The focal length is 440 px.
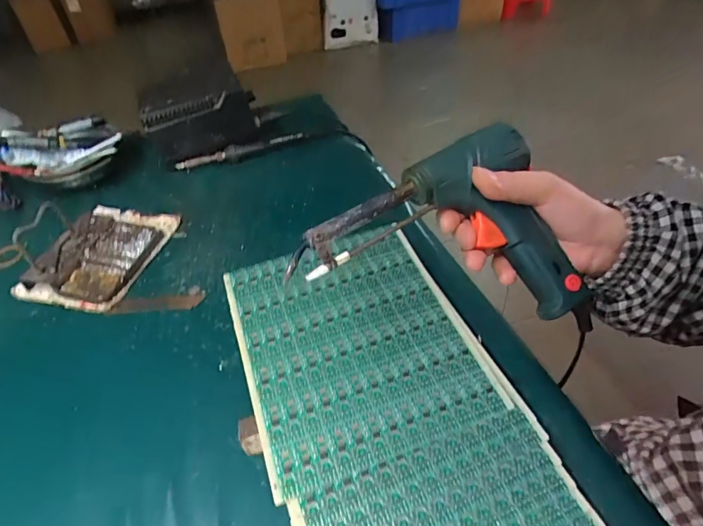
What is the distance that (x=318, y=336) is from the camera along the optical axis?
1.126 feet

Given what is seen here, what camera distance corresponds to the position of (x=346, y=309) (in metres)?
0.358

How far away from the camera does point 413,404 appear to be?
0.987 feet

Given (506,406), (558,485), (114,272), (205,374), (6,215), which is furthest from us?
(6,215)

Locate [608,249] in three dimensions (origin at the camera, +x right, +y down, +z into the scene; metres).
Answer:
(0.186, -0.010, 0.320)

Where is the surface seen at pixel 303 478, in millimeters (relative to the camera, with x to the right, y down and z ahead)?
(-30, 134, 274)

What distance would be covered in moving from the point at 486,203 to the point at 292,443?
20.8cm

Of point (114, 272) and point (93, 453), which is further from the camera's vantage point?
point (114, 272)

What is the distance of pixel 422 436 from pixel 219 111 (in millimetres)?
509

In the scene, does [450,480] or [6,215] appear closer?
[450,480]

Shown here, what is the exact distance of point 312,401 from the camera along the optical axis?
30.7 cm

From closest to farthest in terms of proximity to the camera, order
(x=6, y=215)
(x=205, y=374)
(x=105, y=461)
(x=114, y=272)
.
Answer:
1. (x=105, y=461)
2. (x=205, y=374)
3. (x=114, y=272)
4. (x=6, y=215)

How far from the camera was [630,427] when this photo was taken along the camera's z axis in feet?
1.375

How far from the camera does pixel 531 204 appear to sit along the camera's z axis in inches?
12.13

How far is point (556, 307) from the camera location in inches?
12.12

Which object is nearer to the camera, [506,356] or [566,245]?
[566,245]

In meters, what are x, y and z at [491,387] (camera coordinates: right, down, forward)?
(0.097, 0.087, 0.307)

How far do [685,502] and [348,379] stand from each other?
0.817 ft

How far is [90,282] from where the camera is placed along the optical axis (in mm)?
470

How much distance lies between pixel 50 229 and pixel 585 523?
619 millimetres

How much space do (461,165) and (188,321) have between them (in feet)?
0.972

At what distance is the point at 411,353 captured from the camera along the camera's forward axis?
32.8 centimetres

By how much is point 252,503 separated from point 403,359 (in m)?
0.150
